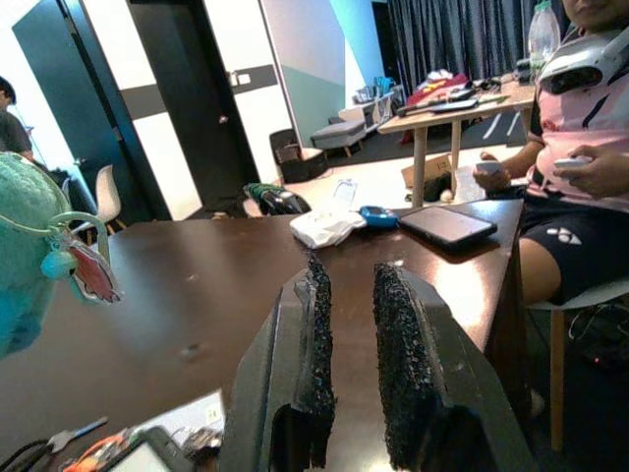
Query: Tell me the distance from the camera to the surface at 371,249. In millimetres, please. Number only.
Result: 577
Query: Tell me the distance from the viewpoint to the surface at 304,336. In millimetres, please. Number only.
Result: 77
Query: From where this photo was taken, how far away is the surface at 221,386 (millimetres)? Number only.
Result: 379
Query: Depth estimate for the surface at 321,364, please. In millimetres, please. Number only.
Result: 75
